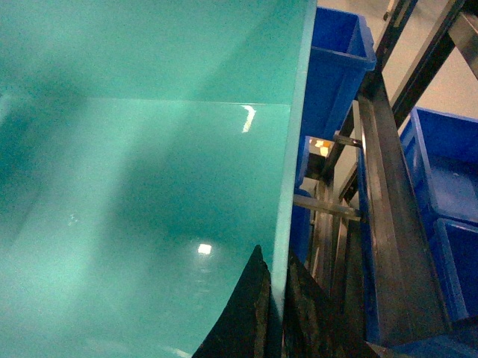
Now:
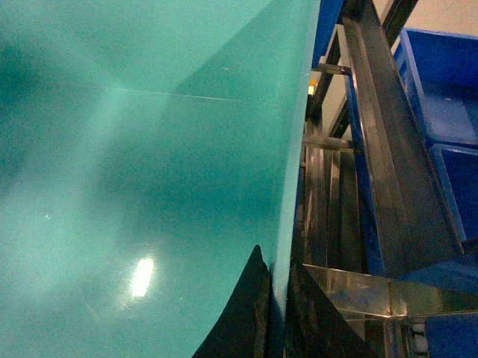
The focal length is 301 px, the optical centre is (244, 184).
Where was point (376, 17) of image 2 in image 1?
[386, 98]
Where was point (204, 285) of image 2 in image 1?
hidden
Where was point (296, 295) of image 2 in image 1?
on the gripper
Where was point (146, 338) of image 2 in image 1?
out of view
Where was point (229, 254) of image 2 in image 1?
hidden
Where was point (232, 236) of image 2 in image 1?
hidden
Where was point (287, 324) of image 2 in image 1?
on the gripper
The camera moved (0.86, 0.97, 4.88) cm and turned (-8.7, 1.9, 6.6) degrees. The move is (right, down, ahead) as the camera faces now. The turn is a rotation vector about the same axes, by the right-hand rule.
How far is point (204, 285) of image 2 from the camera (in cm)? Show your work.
Match in image 1: hidden, so can't triangulate
Estimated depth ≈ 17.0 cm
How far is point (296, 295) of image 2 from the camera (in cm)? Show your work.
Match in image 1: it moves with the camera, so can't triangulate
Estimated depth ≈ 7.8 cm
